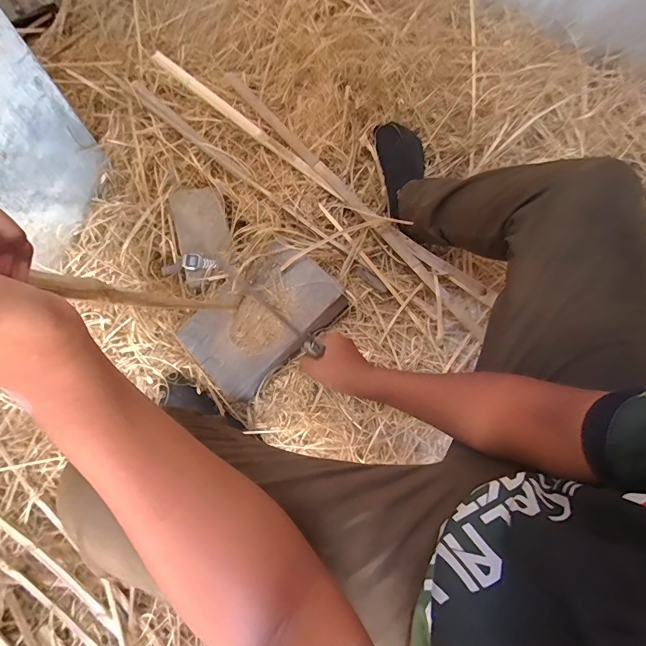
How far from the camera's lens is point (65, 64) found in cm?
105.0

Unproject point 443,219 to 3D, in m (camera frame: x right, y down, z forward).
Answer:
(0.195, -0.169, 0.628)

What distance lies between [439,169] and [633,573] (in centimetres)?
80.2

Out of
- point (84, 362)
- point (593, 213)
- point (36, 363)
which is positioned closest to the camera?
point (36, 363)

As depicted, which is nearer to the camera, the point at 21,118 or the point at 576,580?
the point at 576,580

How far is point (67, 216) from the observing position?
0.755 meters

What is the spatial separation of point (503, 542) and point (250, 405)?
1.664 feet

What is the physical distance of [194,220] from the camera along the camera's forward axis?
782 millimetres

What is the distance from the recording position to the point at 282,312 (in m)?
0.696

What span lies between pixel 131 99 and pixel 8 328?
84.0cm

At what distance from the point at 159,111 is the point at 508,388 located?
85.4 cm

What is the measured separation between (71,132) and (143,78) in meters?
0.266

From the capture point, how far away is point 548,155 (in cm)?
83.1

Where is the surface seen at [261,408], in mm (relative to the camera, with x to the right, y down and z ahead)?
(-115, 161, 727)

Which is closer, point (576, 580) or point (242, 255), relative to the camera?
point (576, 580)

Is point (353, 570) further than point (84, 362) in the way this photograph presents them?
Yes

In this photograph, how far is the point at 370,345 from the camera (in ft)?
2.457

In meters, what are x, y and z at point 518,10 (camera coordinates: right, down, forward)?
(0.431, -0.690, 0.855)

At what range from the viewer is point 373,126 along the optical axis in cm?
80.5

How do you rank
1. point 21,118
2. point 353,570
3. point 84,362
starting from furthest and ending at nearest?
point 21,118
point 353,570
point 84,362

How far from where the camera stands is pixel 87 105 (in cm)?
101.5

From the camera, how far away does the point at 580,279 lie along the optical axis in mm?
446

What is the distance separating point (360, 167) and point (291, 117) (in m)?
0.180
